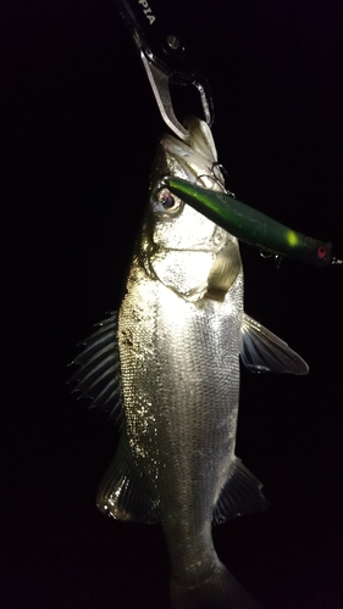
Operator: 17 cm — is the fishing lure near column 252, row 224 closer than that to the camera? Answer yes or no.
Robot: no
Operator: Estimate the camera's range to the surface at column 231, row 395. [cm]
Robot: 43.1 cm from the camera.
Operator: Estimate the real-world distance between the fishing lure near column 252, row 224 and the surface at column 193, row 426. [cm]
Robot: About 19.2 cm.
